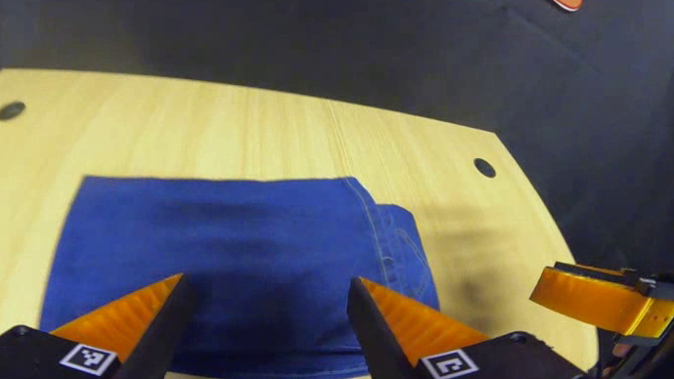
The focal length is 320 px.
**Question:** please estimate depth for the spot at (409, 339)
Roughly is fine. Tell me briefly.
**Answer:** The depth is 4 inches.

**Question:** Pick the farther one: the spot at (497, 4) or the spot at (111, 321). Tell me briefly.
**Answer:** The spot at (497, 4).

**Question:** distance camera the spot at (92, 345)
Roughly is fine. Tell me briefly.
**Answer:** It's 3 inches away.

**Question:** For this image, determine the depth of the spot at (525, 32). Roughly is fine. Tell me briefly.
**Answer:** Roughly 17 inches from the viewpoint.

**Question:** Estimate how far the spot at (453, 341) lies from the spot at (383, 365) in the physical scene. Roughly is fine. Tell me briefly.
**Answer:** Straight line: 1 inch.

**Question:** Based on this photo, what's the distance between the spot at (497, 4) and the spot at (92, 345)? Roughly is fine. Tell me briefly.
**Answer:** Around 24 inches, point to point.

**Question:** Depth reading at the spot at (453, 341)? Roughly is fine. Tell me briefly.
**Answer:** The depth is 4 inches.

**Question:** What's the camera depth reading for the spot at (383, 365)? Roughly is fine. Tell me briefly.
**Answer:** It's 4 inches away.

